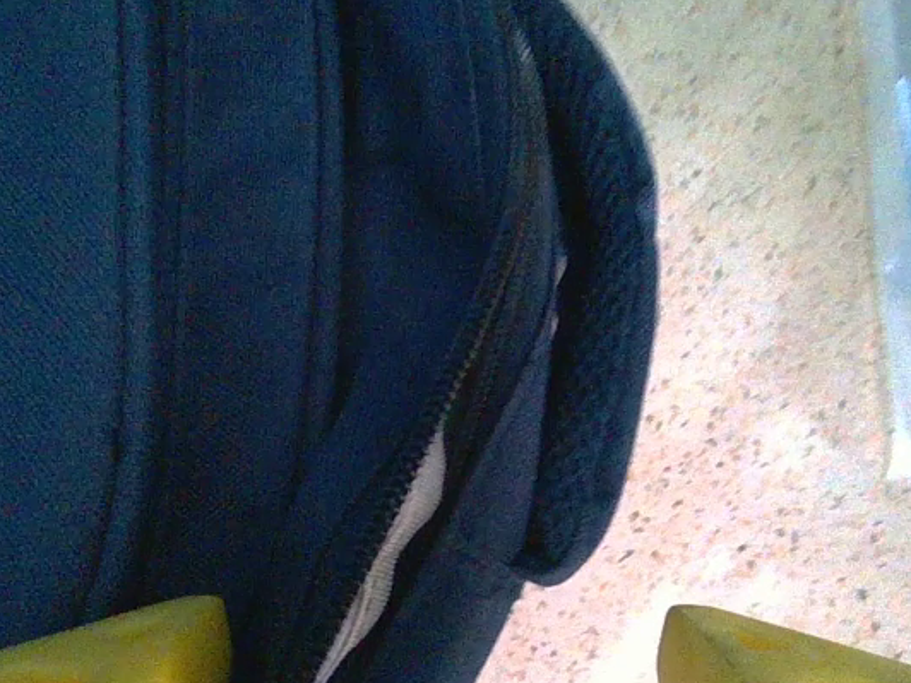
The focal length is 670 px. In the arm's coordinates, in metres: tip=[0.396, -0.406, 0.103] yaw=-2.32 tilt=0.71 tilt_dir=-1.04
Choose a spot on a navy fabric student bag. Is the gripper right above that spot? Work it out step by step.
Navy fabric student bag: pixel (273, 269)
Spot straight below the gripper: (417, 620)
Error right in the picture: about -0.027 m
Error up in the picture: about 0.060 m
Picture right, in the arm's axes = (cos(yaw), sin(yaw)) = (cos(-2.32), sin(-2.32)) = (-0.681, -0.732)
Picture up, in the arm's axes = (-sin(yaw), cos(yaw)) = (0.732, -0.681)
Move = error right * picture right + error up * picture up = -0.027 * (-0.681, -0.732) + 0.060 * (0.732, -0.681) = (0.062, -0.021) m
Goal = tip + move = (0.396, -0.406) + (0.062, -0.021) = (0.458, -0.427) m
Distance to move = sqrt(0.062^2 + (-0.021)^2) = 0.065 m
Lined up (within 0.02 m)? 0.065 >= 0.02, so no
